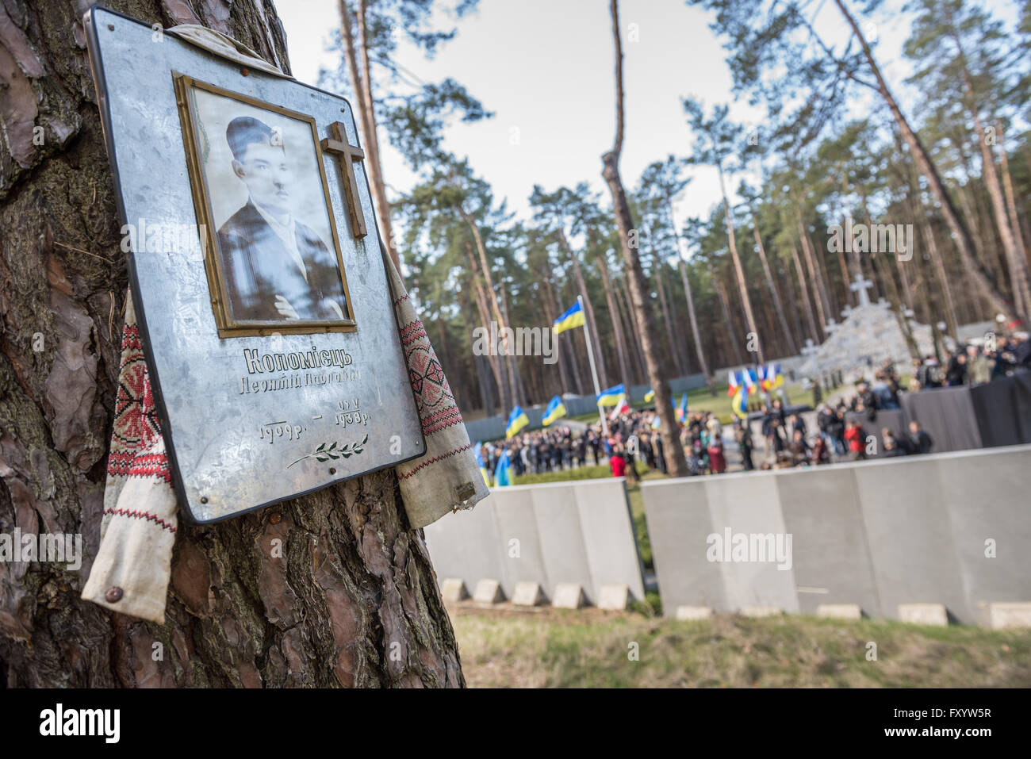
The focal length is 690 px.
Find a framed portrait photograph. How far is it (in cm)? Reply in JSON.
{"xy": [262, 213], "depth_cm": 48.4}
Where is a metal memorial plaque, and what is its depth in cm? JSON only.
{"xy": [251, 272], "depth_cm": 47.2}
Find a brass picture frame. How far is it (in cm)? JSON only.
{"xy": [212, 232], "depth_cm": 45.9}
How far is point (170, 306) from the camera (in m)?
0.440
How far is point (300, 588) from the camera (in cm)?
47.7
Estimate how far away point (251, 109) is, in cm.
49.3
